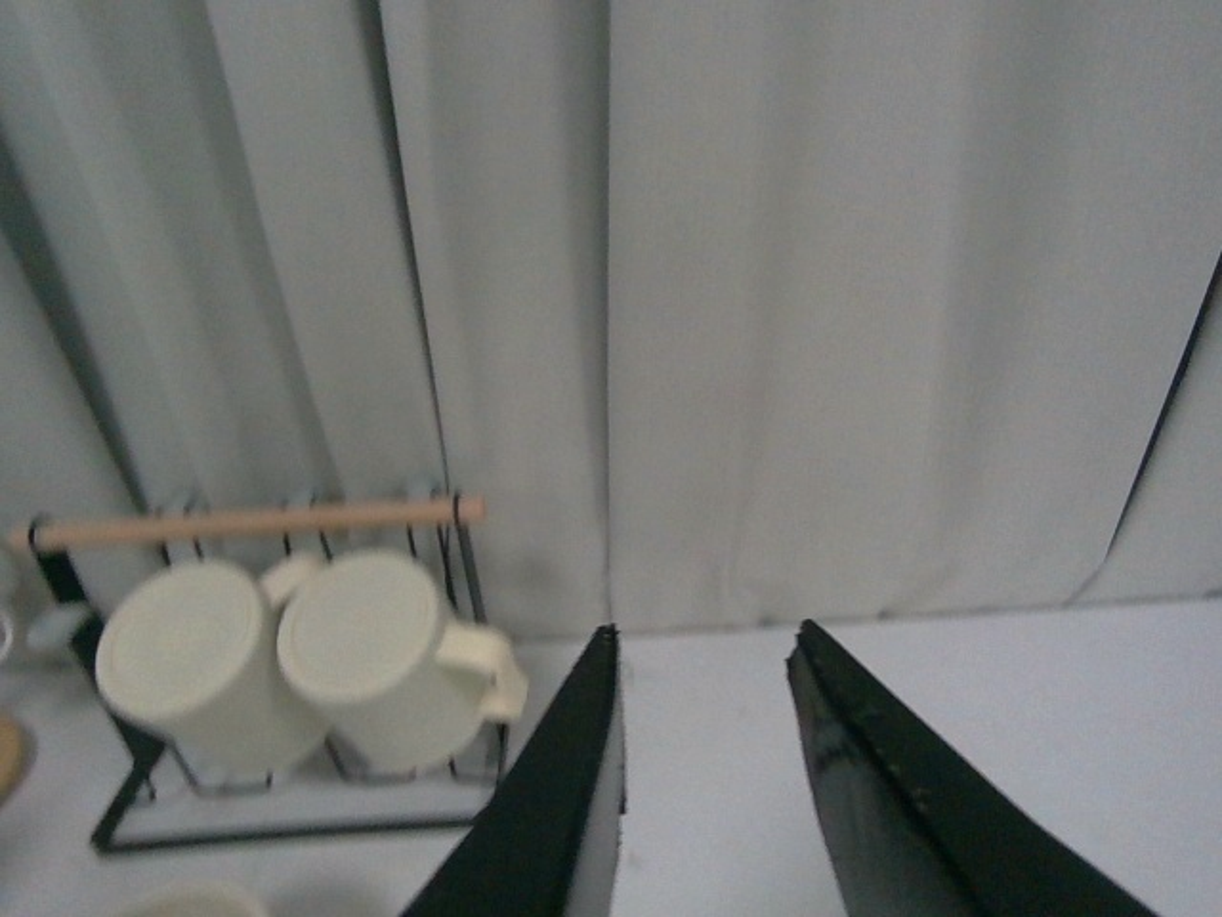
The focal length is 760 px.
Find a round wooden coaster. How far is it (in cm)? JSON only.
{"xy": [10, 734], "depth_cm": 48.2}
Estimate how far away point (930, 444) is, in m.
0.46
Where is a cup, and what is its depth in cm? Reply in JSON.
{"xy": [422, 688], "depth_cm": 33.8}
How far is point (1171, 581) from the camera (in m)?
0.54
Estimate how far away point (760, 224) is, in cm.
37.5
